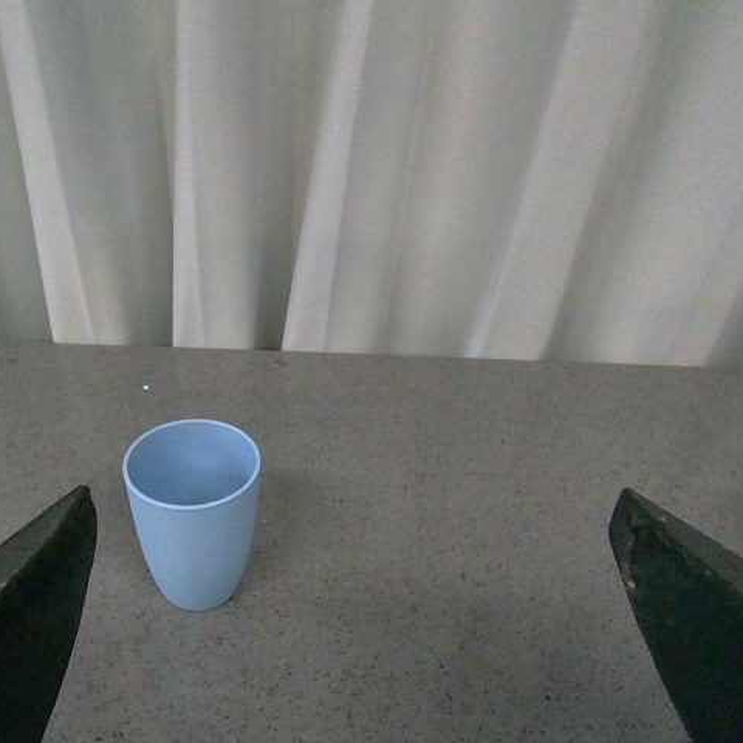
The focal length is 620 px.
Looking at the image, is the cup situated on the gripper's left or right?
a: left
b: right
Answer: a
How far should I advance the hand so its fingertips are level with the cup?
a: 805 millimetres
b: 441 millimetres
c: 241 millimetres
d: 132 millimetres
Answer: c
